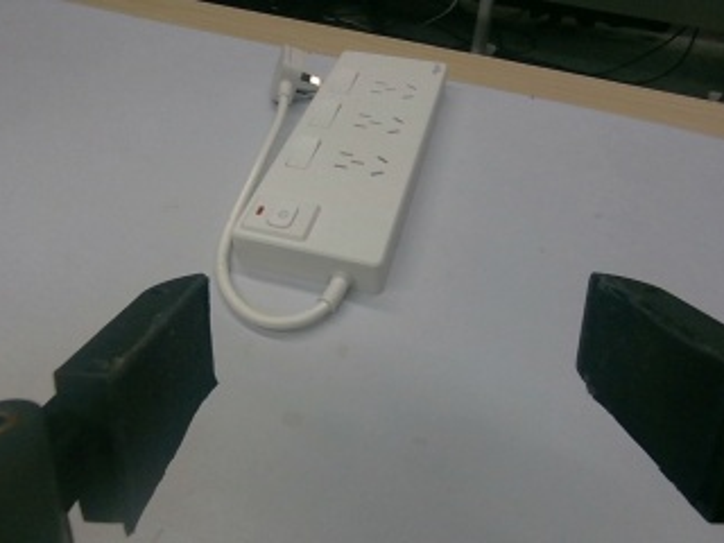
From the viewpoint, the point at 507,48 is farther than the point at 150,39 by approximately 53.9 inches.
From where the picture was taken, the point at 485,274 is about 11.1 inches away.
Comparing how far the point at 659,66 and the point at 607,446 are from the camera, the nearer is the point at 607,446.
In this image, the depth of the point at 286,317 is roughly 9.9 inches.
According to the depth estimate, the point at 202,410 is 9.0 inches from the camera.
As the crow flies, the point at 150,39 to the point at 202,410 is 15.5 inches.
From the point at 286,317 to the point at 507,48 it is 74.3 inches.
